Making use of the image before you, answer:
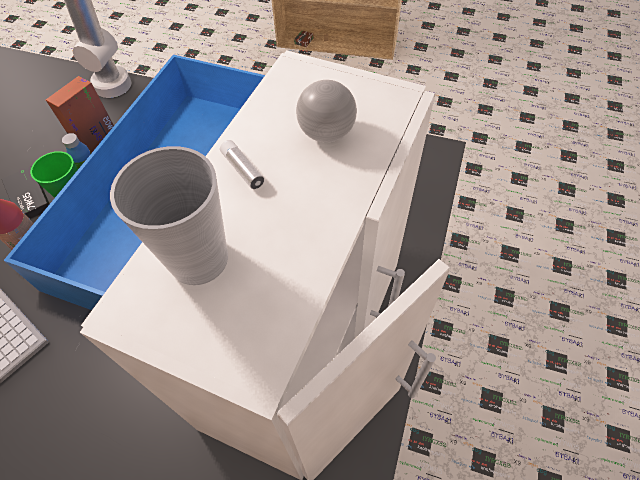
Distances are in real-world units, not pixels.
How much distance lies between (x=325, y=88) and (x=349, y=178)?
9.7 cm

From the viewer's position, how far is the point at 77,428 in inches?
31.41

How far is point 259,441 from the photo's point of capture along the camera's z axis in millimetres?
544

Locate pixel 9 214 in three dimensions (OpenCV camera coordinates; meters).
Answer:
(-0.563, -0.046, 0.866)

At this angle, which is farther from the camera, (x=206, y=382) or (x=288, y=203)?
(x=288, y=203)

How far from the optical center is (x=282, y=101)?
0.583m

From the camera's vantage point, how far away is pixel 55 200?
90.7 cm

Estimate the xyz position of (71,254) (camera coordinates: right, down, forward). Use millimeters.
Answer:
(-510, 30, 979)

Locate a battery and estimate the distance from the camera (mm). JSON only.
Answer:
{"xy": [242, 164], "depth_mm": 506}

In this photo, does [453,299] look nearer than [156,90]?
No

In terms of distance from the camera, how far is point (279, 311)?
43.4 centimetres

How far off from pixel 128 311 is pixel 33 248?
57.4 cm

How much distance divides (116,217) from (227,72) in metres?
0.417

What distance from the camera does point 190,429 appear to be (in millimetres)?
792

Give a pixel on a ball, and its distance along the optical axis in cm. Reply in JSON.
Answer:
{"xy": [326, 111], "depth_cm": 49.2}

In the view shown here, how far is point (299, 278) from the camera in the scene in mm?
451

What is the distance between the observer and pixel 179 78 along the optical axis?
1176mm

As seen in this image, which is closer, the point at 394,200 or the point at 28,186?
the point at 394,200

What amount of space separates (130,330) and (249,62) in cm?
242.6
